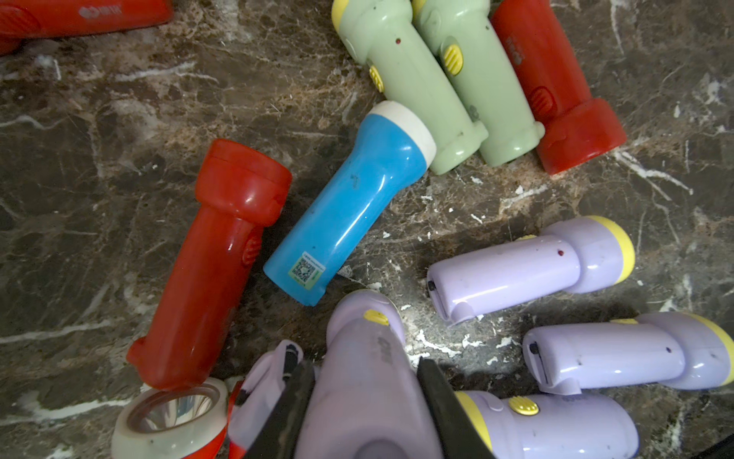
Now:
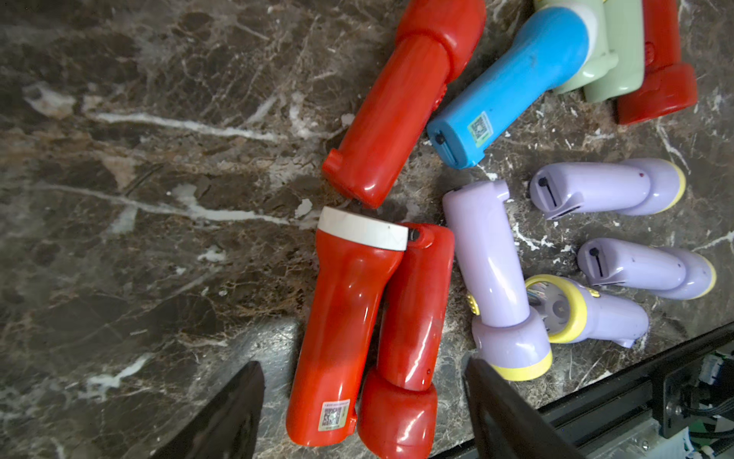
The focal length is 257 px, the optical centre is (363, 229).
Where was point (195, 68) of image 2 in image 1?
[29, 283]
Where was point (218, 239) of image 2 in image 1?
[64, 436]
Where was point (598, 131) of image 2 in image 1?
[519, 190]
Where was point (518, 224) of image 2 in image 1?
[424, 331]
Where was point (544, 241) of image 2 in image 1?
[466, 342]
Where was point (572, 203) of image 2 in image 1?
[459, 316]
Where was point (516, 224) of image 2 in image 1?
[420, 332]
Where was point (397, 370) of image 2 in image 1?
out of view
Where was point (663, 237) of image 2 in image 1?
[669, 286]
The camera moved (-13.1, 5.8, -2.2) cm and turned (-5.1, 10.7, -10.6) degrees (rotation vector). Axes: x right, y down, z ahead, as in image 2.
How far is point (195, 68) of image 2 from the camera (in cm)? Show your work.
Same point in image 1: (29, 283)
Lens distortion: small, but non-square pixels can throw off triangulation
Depth ≈ 13.2 cm
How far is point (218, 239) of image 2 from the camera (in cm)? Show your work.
Same point in image 1: (64, 436)
Lens distortion: small, but non-square pixels can throw off triangulation
Depth ≈ 13.9 cm
